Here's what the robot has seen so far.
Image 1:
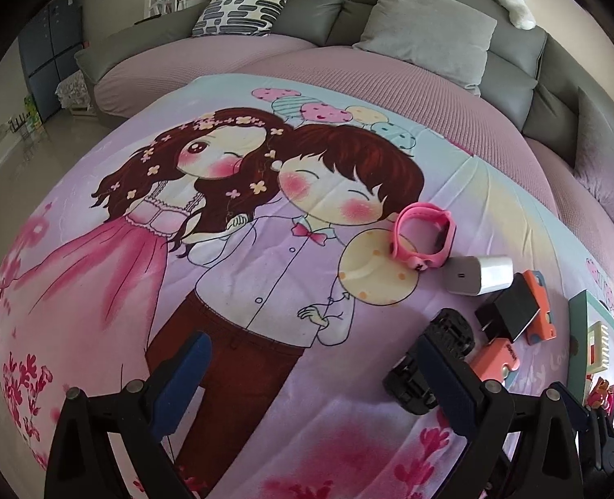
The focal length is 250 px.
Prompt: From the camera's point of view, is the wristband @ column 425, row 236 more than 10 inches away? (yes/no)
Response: no

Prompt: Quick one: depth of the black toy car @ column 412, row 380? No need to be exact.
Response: 4 inches

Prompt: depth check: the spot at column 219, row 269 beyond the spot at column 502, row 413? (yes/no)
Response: yes

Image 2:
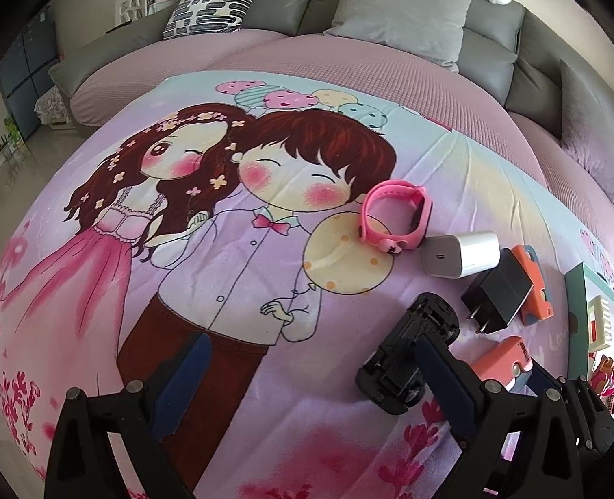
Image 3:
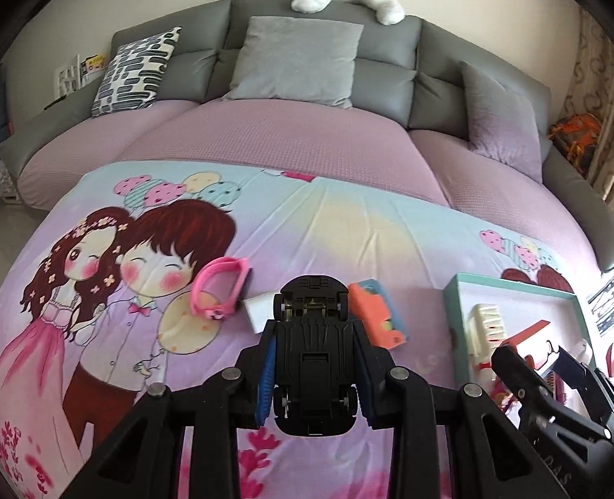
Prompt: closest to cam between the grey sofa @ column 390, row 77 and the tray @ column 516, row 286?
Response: the tray

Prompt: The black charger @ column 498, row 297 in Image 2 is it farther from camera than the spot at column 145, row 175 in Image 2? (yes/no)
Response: no

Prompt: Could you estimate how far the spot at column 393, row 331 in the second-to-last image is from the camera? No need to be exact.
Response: 5 inches

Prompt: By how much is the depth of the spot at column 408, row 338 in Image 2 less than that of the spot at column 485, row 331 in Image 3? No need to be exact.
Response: 2 inches

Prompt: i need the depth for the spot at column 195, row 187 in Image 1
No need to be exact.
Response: 7 inches

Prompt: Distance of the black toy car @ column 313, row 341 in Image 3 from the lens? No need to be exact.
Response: 4 inches

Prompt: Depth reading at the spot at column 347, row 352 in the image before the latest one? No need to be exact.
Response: 5 inches

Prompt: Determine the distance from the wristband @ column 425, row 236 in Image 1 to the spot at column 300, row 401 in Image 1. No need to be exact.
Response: 6 inches

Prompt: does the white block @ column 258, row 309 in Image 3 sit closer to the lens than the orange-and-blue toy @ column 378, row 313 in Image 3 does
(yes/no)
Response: yes

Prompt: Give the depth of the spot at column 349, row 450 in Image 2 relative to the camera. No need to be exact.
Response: 4 inches

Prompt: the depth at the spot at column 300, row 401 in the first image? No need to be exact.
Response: 5 inches

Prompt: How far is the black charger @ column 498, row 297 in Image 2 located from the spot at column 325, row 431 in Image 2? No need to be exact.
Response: 5 inches

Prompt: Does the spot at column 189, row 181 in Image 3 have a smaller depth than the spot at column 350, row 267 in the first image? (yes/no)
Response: no

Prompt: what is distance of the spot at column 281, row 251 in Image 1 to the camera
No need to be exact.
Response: 7 inches

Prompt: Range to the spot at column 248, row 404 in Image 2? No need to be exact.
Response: 4 inches

